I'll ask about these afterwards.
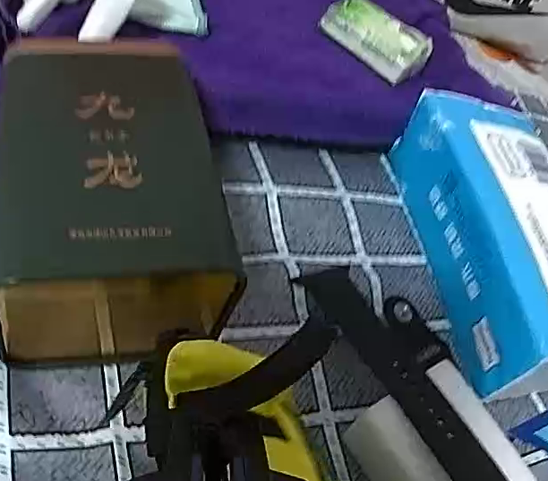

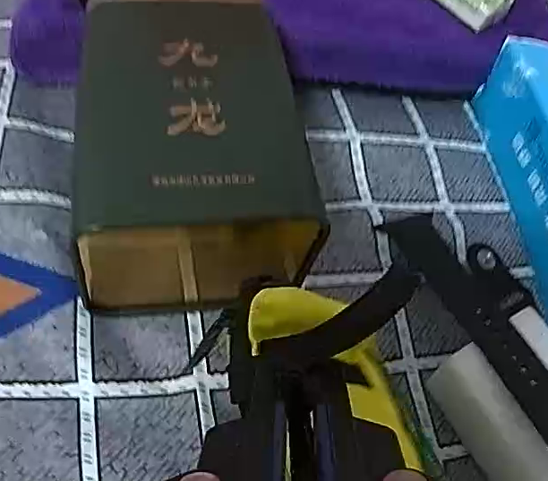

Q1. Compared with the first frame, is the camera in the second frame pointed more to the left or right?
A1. left

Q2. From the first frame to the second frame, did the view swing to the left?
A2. yes

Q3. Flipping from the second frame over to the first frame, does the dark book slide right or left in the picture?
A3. left

